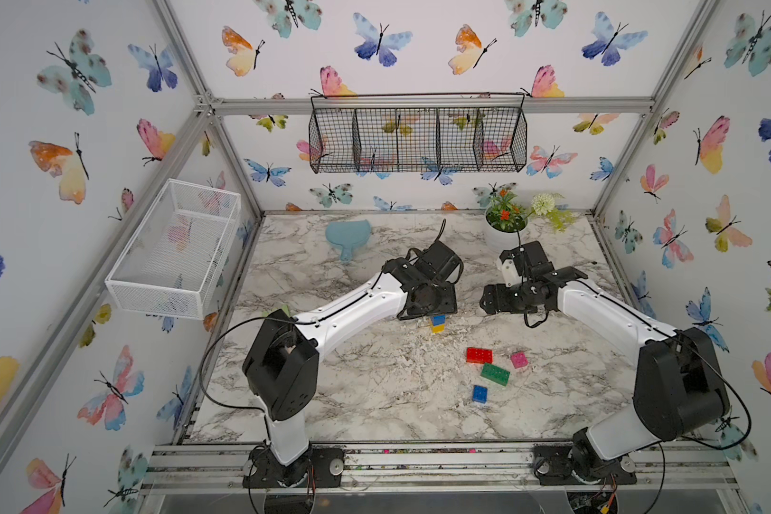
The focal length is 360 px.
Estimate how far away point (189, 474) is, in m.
0.752
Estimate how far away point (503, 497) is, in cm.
72.7
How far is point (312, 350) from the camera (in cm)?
45.2
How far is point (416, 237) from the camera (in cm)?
116.9
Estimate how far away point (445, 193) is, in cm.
120.1
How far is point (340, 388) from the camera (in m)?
0.863
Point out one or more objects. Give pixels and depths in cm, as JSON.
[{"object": "pink small lego brick", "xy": [519, 359], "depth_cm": 88.6}, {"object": "aluminium front rail", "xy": [712, 467], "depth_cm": 76.3}, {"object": "blue small lego brick", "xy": [479, 394], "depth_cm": 83.7}, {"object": "potted plant white pot", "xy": [505, 220], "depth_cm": 101.1}, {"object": "green lego brick", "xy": [499, 375], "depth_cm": 86.4}]
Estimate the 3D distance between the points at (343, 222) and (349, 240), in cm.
9.5
